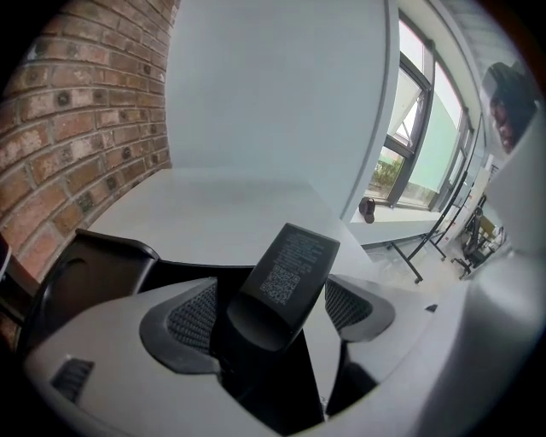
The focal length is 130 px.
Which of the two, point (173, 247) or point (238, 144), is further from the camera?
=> point (238, 144)
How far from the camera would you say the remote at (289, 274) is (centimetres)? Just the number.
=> 9.8
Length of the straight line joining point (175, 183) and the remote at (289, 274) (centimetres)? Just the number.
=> 43.4
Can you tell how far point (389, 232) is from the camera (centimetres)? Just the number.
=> 123.5
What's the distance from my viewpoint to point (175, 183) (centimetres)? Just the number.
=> 34.5
